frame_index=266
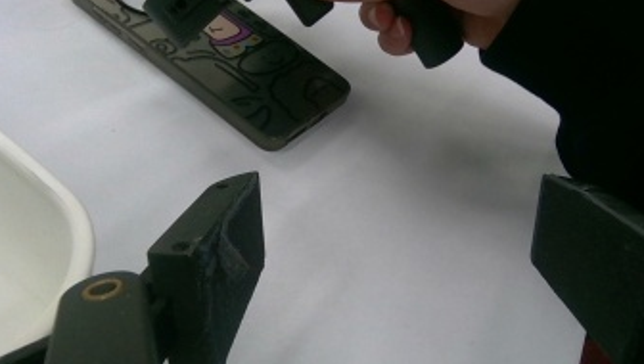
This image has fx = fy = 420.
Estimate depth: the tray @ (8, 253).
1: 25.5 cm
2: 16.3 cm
2
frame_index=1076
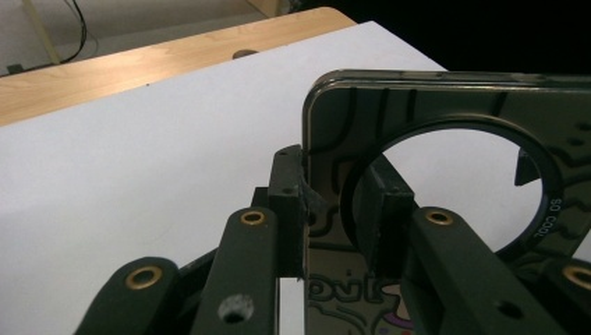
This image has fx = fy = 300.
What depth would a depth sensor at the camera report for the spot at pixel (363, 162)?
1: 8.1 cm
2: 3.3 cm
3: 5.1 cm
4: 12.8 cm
1
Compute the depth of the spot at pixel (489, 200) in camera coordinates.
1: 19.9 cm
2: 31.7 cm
2
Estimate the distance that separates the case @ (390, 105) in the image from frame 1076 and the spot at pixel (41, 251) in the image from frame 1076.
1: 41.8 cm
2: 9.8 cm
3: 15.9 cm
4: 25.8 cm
4
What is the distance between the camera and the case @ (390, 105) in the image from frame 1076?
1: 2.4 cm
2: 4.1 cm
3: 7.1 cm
3
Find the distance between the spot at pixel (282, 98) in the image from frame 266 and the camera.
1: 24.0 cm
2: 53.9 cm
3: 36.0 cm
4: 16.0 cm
1
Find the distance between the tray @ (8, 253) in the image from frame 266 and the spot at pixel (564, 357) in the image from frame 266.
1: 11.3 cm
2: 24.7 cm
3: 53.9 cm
2
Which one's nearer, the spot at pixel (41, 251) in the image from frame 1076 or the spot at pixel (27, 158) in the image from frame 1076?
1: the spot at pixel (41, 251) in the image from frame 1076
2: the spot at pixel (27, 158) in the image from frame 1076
1
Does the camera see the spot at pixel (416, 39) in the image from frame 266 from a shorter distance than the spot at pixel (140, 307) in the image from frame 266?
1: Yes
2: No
2
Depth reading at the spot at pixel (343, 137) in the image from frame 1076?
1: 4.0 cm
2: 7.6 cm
2
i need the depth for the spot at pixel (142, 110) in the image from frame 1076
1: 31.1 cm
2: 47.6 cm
1
